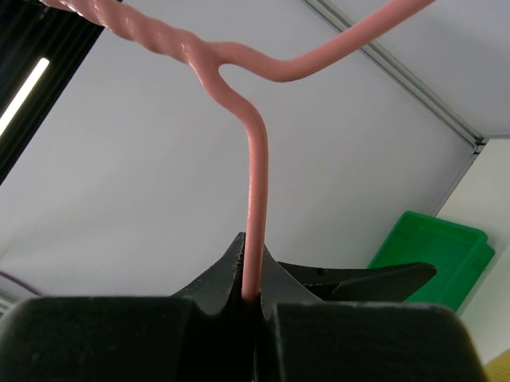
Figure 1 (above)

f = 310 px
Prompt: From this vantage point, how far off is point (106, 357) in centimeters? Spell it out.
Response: three centimetres

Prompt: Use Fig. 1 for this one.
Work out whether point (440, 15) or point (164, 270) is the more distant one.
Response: point (164, 270)

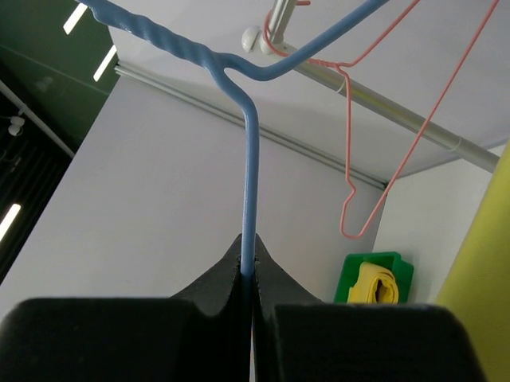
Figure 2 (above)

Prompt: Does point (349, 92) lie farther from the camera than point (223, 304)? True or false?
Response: true

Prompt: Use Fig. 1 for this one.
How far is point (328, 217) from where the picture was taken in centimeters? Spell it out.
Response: eighty-five centimetres

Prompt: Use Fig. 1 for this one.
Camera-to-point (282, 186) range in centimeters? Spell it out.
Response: eighty-one centimetres

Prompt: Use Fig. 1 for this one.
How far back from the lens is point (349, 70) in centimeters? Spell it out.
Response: seventy-nine centimetres

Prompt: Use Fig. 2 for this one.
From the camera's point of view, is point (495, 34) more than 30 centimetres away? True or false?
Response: true

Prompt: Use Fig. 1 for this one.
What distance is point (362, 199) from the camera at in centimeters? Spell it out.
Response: eighty-five centimetres

